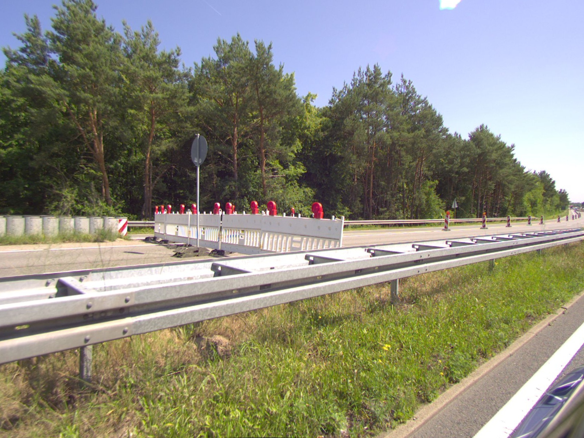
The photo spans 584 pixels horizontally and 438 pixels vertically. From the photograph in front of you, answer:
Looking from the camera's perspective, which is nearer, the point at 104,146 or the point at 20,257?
the point at 20,257

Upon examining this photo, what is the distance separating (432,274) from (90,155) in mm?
30526

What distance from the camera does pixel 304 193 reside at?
1354 inches

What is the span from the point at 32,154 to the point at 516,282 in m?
31.7

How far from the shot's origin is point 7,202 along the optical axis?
29170 millimetres

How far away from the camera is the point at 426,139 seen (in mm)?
41950

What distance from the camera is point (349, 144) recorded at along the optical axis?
37372 millimetres

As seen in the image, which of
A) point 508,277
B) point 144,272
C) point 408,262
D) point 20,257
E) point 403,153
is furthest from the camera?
point 403,153

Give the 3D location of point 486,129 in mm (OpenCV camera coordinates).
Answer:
(31005, -13753, 60160)

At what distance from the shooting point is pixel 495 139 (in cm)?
5915

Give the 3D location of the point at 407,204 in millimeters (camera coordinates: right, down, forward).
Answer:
(14598, -1775, 47420)

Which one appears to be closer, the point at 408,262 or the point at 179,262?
the point at 408,262

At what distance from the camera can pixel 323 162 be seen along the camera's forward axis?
41.2m

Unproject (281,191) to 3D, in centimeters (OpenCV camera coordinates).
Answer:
(-96, -232, 3130)

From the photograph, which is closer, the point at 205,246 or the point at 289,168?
the point at 205,246

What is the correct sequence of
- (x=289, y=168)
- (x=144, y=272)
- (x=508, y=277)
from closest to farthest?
(x=144, y=272), (x=508, y=277), (x=289, y=168)

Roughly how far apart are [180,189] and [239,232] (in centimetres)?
2566

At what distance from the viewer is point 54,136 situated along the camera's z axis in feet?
87.6

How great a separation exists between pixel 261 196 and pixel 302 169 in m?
7.03

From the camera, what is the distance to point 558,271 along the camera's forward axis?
838 centimetres

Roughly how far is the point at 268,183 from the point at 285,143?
265 inches

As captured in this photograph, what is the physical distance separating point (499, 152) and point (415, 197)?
22.3 metres

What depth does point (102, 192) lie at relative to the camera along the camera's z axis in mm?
27097
